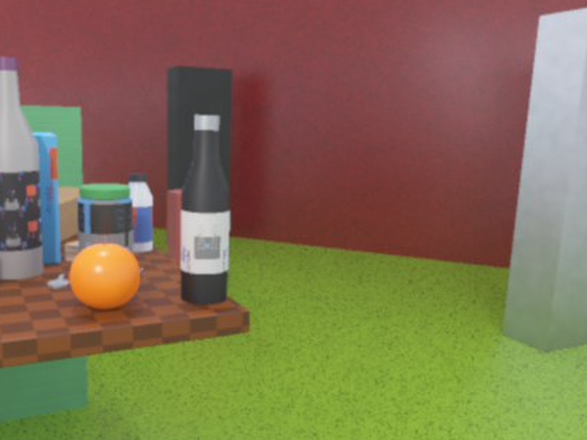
**Is distance camera to the bottle located at (x=10, y=184) smaller than 100 centimeters?**
Yes.

**Kindly provide the distance between the bottle located at (x=10, y=184) and the jar located at (x=105, y=216).**
roughly 14 centimeters

**Need depth of the jar located at (x=105, y=216) from the camera.**
I'd estimate 77 centimeters.

